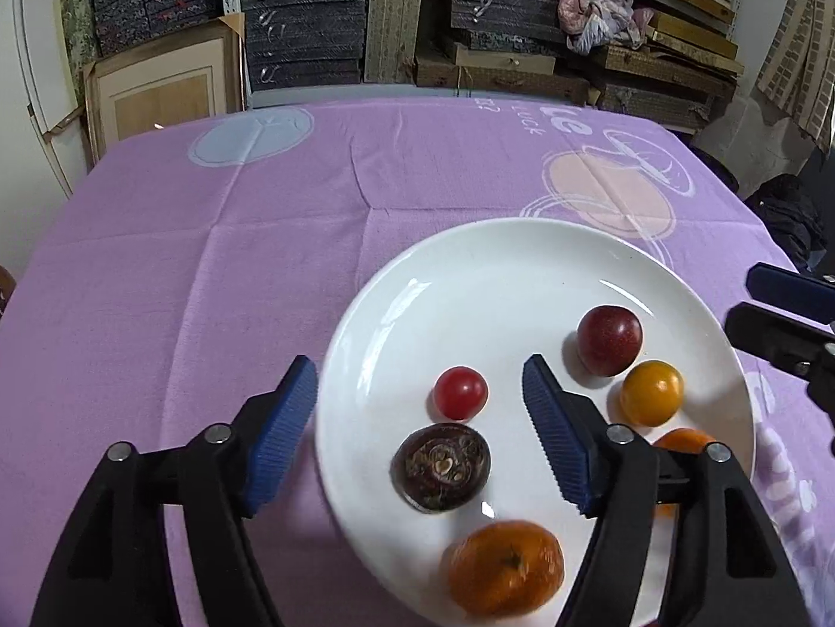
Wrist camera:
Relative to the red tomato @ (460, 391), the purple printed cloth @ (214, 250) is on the left in the image.
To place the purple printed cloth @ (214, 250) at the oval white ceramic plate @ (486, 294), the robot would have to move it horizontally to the right in the image.
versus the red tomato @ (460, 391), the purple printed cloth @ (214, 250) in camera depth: farther
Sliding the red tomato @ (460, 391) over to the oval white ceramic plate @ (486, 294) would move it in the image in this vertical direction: up.
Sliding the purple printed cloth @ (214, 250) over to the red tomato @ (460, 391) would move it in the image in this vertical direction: down.
